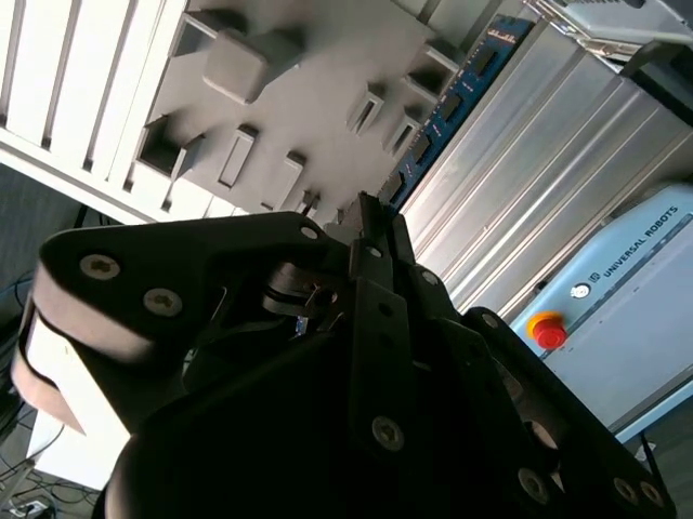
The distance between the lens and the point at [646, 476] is 8.9cm.
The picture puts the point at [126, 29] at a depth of 33.8cm.
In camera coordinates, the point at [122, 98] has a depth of 36.6cm.
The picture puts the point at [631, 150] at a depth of 36.6cm.
